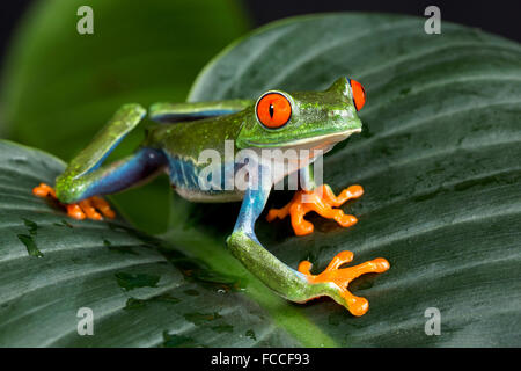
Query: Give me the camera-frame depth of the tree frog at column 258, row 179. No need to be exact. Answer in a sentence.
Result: The range from the camera to the tree frog at column 258, row 179 is 17 cm.
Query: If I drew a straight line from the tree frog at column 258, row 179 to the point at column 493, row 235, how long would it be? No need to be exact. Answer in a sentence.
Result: Taking depth into account, the tree frog at column 258, row 179 and the point at column 493, row 235 are 4 cm apart.
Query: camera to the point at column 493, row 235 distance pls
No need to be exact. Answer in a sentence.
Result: The point at column 493, row 235 appears at a camera distance of 14 cm.
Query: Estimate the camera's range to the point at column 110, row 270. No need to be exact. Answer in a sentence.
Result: The point at column 110, row 270 appears at a camera distance of 15 cm.
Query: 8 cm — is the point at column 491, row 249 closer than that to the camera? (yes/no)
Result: no
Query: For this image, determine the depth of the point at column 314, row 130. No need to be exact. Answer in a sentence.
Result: The estimated depth of the point at column 314, row 130 from the camera is 15 cm.
